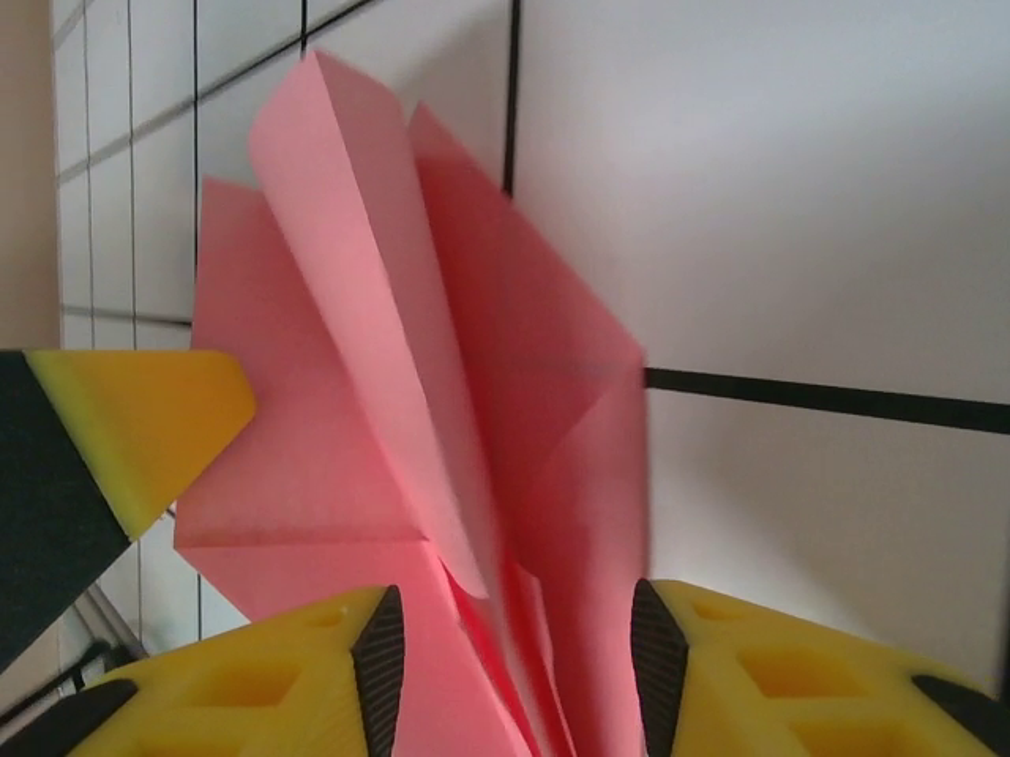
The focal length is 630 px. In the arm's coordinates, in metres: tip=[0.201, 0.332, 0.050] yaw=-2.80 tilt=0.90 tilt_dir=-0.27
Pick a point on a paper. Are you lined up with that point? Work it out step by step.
Paper: at (464, 311)
Where the gripper would land if lowered vertically: (661, 561)
Gap right in the image ≈ -0.053 m
Gap up in the image ≈ 0.053 m
Image right, in the arm's axes = (cos(yaw), sin(yaw)) = (cos(-2.80), sin(-2.80)) = (-0.942, -0.335)
Image up, in the arm's axes = (-sin(yaw), cos(yaw)) = (0.335, -0.942)
Move = gap right · image right + gap up · image up = -0.053 · (-0.942, -0.335) + 0.053 · (0.335, -0.942) = (0.068, -0.032) m
New position = tip + move = (0.201, 0.332) + (0.068, -0.032) = (0.269, 0.300) m
Length of the move = √(0.068² + (-0.032)²) = 0.075 m
Lined up (within 0.02 m)? 0.075 ≥ 0.02, so no
